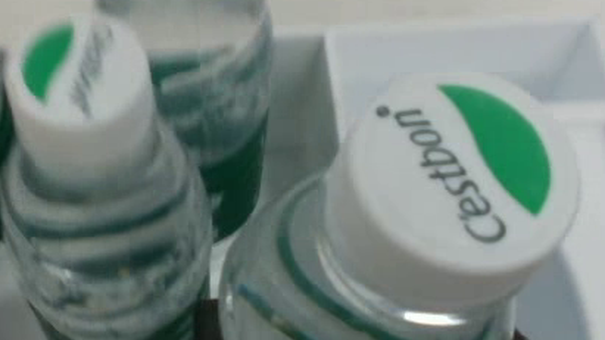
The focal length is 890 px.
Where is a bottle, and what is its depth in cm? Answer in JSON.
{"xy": [106, 208], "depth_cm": 21.9}
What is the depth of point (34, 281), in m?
0.243
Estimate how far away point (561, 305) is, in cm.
29.3
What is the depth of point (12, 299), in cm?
36.9
